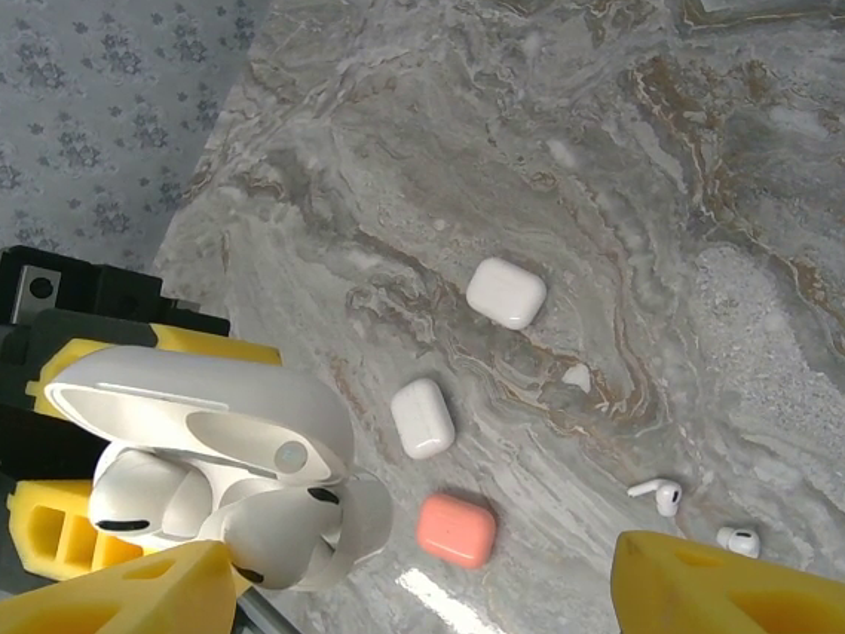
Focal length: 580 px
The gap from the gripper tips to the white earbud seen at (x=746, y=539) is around 31.8 cm.
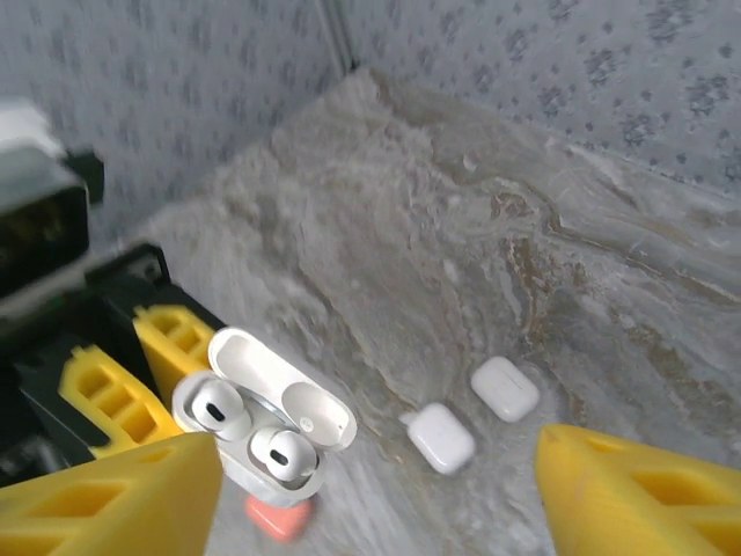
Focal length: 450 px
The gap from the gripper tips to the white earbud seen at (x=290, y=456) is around 6.2 cm.
